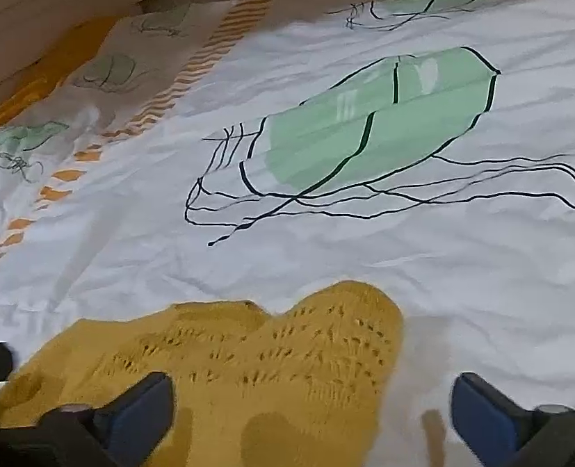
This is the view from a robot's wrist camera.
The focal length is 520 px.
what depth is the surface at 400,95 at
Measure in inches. 17.0 in
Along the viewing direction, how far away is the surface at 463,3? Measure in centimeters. 64.6 cm
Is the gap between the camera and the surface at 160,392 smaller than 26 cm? yes
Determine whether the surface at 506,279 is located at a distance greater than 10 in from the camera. no
